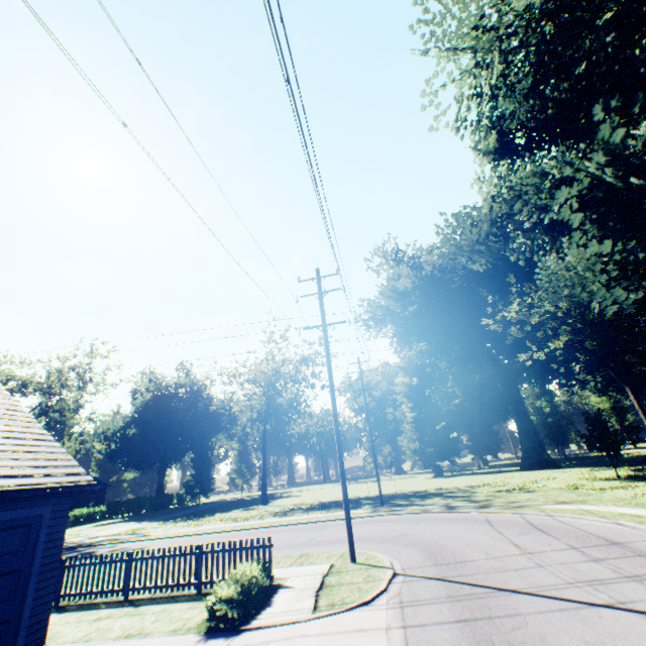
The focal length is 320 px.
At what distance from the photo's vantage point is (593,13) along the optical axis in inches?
537

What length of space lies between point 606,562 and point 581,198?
15017mm

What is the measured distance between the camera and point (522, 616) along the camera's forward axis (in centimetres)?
636

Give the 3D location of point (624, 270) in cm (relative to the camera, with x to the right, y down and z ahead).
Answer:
(1560, -274, 1672)

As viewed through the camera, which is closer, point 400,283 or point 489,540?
point 489,540

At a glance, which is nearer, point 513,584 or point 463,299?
point 513,584

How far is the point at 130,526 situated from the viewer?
33125 mm

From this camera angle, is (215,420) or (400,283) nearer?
(400,283)

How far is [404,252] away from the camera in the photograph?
1775 inches

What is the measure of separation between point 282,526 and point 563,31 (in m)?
30.2

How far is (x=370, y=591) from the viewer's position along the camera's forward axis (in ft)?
27.1

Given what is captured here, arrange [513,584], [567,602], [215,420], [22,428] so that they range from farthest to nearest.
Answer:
1. [215,420]
2. [22,428]
3. [513,584]
4. [567,602]

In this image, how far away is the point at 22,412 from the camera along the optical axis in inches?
423

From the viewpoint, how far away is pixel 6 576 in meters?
7.31

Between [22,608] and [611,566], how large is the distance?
47.2ft

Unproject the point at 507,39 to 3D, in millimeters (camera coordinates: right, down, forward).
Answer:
(9223, -14176, 16172)

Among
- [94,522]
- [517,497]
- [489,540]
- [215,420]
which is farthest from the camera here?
[215,420]

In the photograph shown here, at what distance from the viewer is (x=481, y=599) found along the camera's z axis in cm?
731

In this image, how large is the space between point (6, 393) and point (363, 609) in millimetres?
13236

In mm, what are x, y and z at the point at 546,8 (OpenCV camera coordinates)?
(9631, -13544, 13914)

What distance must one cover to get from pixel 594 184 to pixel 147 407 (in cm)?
6055

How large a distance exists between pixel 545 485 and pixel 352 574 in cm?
2393

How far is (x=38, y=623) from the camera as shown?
25.4 ft
